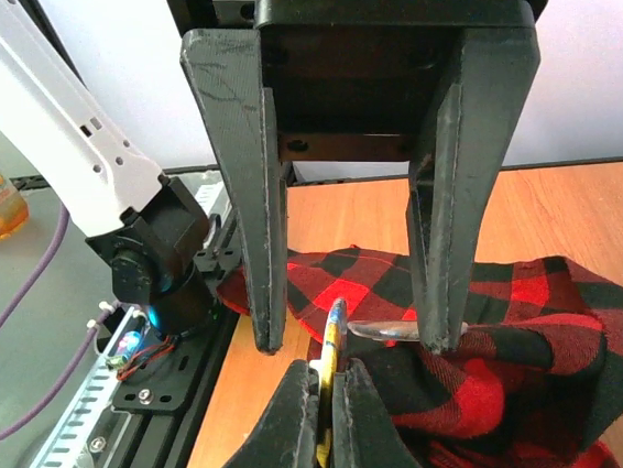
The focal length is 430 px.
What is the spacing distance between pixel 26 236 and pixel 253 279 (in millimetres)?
676

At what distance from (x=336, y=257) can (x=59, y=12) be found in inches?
19.55

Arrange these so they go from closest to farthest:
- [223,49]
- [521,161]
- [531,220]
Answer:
[223,49], [531,220], [521,161]

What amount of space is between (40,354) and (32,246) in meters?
0.225

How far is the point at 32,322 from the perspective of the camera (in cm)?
49.9

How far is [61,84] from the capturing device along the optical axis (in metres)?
0.290

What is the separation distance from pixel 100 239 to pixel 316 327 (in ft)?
0.604

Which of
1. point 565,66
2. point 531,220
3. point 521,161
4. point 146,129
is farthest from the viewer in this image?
point 146,129

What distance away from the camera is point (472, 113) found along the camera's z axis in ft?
0.337

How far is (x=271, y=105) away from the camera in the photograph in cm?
10.6

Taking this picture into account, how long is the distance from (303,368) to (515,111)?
0.078 meters

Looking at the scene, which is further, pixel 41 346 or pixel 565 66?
pixel 565 66

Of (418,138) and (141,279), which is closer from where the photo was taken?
(418,138)

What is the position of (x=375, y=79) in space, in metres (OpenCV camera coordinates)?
(0.019, -0.045, 0.124)

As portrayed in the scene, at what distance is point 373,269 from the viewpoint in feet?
1.323

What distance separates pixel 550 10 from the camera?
1.555ft

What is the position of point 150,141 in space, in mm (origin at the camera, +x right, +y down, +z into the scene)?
(-255, -146, 684)

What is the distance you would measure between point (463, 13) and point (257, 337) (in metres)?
0.094

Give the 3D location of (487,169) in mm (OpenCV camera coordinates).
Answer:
(43, -16, 103)

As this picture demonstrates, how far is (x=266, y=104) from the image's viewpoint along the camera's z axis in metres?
0.105

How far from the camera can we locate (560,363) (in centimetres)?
21.6

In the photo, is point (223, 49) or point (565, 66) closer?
point (223, 49)

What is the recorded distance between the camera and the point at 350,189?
566 mm
